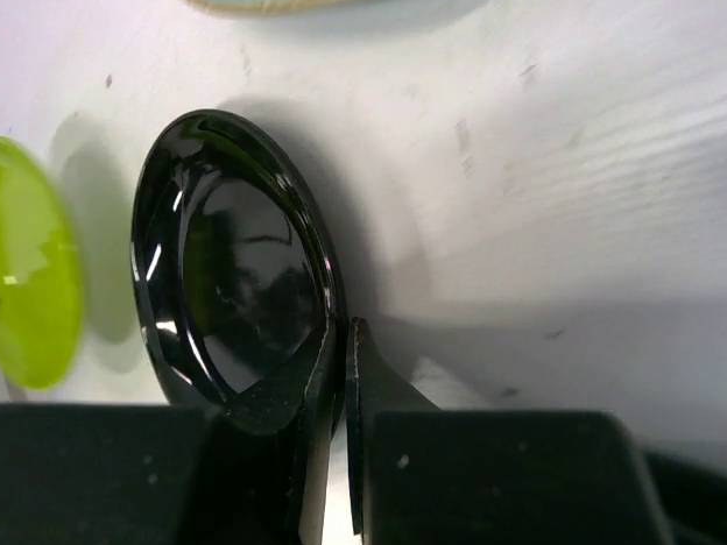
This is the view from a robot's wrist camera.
From where the picture was taken, the black plate at (237, 283) is about 19.1 cm away.
The real-world distance between the black plate at (237, 283) and the spot at pixel (485, 96) is approximately 12.2 cm.
From where the picture was taken, the spot at pixel (614, 386) is about 10.8 cm away.
The scene depth at the spot at pixel (308, 375) is 9.2 cm.
The spot at pixel (97, 226) sits 29.6 cm from the camera.
The spot at pixel (97, 226) and the spot at pixel (673, 260) sit about 31.4 cm from each other.
